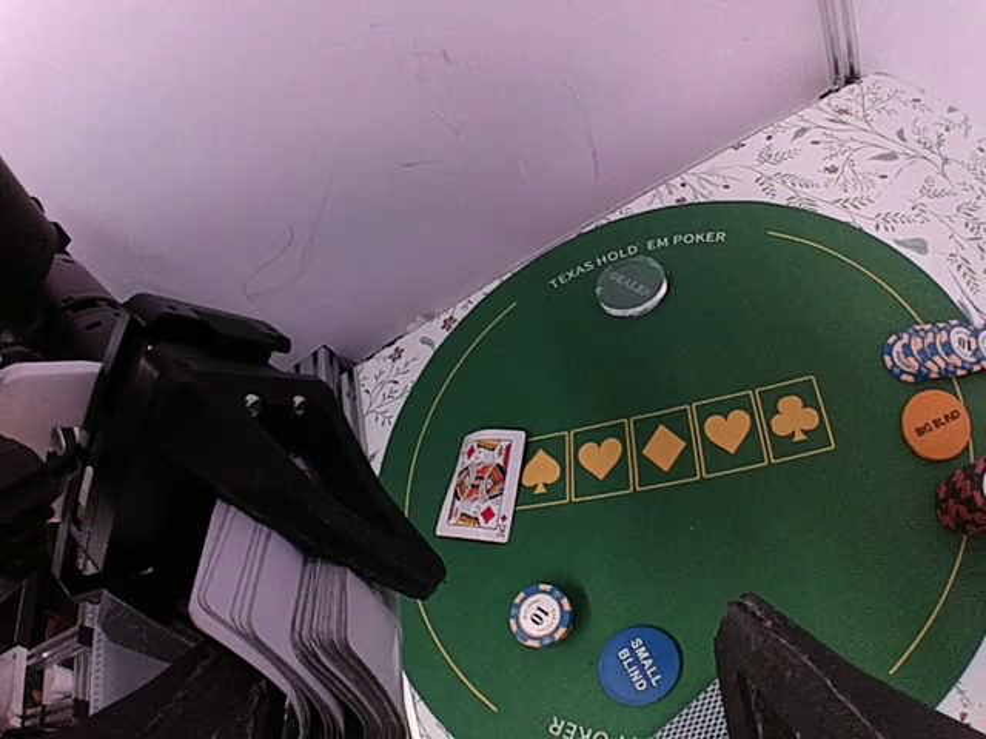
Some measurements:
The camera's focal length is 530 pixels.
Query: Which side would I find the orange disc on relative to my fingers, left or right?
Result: right
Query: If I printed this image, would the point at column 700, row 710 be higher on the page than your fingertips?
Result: no
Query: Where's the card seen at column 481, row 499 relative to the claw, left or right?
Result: left
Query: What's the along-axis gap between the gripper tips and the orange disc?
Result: 14.4 cm
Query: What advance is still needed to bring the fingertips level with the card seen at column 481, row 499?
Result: 23.8 cm
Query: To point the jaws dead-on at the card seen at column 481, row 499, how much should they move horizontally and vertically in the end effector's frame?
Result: 1.0 cm left, 16.2 cm down
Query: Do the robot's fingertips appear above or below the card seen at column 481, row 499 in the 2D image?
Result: below
